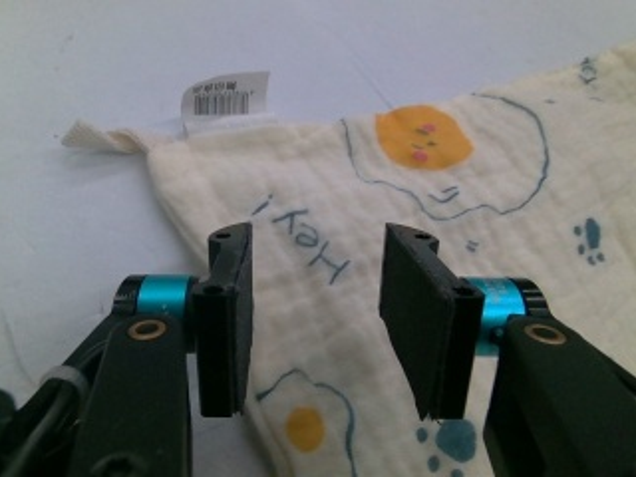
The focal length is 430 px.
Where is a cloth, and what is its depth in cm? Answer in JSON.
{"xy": [537, 169], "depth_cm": 16.4}
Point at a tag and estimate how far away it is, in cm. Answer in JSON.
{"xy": [225, 102], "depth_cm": 15.7}
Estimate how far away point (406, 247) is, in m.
0.090
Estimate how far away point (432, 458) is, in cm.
9.2
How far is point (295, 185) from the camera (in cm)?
14.2
